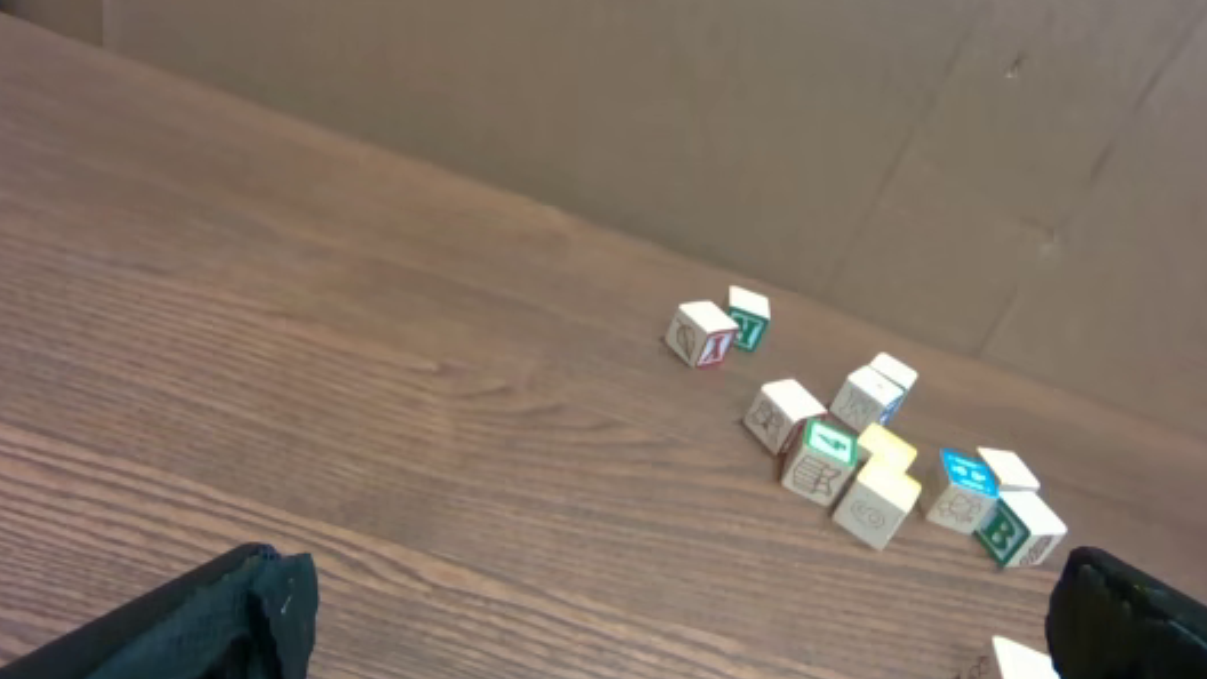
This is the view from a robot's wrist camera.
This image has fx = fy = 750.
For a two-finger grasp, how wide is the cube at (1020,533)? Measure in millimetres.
40 mm
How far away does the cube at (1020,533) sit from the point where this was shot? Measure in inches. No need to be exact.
16 in
